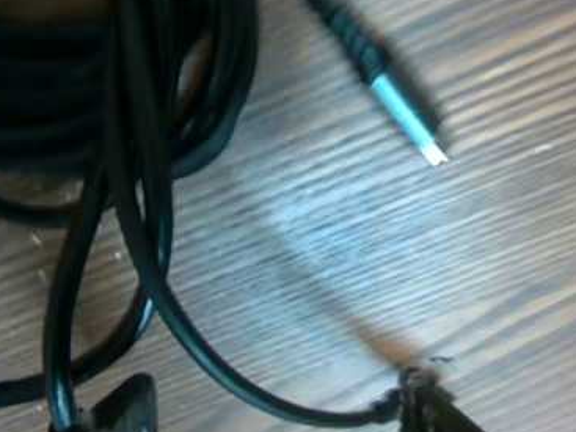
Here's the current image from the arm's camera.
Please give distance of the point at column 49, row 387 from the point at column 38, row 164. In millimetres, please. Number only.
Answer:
59
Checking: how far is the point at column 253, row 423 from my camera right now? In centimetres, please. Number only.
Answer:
17.2
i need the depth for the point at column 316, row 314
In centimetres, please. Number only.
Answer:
15.0
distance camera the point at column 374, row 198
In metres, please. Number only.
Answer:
0.132
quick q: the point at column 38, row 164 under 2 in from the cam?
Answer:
No.
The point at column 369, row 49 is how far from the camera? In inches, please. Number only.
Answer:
4.4
